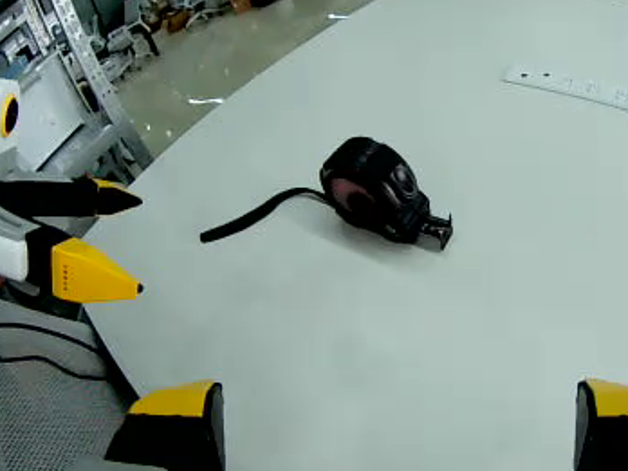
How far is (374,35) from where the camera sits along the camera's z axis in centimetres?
67.5

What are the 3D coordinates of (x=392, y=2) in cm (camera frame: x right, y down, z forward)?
(16.7, -57.2, 80.0)

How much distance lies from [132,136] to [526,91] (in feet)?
3.212

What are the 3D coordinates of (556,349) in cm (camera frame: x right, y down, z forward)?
(17.2, 8.8, 23.0)

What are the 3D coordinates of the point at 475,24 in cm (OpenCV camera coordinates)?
(29.4, -40.9, 60.5)

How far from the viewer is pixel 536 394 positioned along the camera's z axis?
8.54 inches

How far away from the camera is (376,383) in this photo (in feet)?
0.878

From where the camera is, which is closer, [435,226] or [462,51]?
[435,226]

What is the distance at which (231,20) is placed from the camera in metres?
4.060

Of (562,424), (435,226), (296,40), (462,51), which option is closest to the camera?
(562,424)

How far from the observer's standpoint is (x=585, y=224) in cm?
28.1

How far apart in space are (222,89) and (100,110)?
176.9 centimetres

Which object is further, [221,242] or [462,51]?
[462,51]

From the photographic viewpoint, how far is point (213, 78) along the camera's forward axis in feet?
9.422

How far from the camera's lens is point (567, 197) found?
0.305 m

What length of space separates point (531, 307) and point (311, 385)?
182 millimetres

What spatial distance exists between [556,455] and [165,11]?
5.919 meters

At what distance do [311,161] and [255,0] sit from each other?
4640 mm

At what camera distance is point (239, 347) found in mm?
327

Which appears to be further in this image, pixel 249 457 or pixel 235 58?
pixel 235 58

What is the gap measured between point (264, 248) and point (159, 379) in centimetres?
17.3

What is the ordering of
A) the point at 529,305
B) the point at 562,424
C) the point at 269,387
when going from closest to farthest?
the point at 562,424 < the point at 529,305 < the point at 269,387

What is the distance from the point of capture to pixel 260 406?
28.5 cm
